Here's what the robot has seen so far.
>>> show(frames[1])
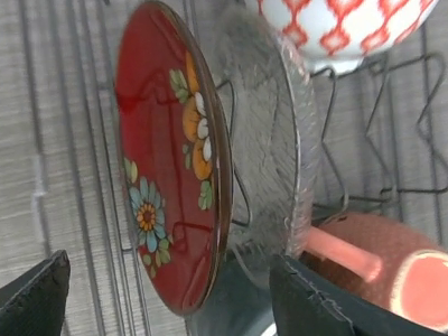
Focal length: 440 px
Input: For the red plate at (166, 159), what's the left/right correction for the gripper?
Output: Left 0.5 cm.
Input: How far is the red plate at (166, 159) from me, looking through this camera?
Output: 23.7 cm.
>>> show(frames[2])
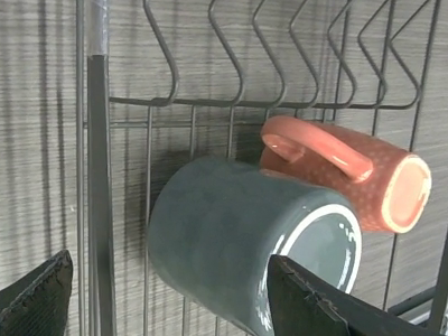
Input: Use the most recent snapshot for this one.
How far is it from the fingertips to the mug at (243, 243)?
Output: 5.8 cm.
